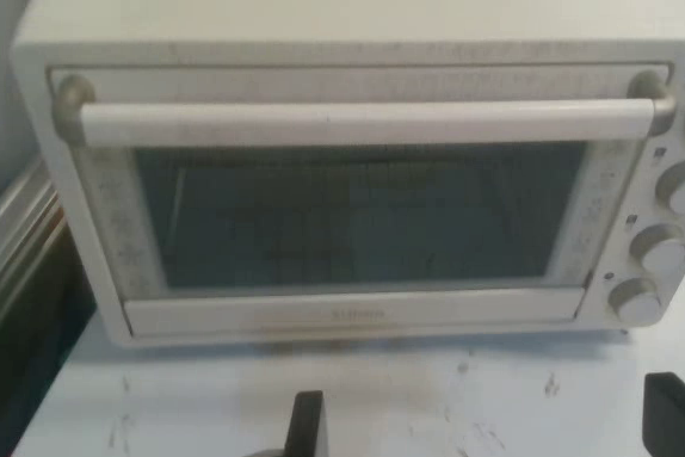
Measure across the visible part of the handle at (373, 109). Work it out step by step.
Actual span ≈ 36.9 cm
Edge pixels: (54, 112), (674, 108)
Apparent span = √((674 - 54)² + (112 - 108)²) = 620 px
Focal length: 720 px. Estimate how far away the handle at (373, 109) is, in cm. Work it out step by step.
Depth = focal length · actual span / apparent span = 720 · 36.9 / 620 = 42.9 cm
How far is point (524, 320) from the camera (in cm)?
60.3
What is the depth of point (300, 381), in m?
0.600
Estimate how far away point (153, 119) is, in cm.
41.7
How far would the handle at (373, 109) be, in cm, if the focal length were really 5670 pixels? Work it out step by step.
Depth = focal length · actual span / apparent span = 5670 · 36.9 / 620 = 337.5 cm
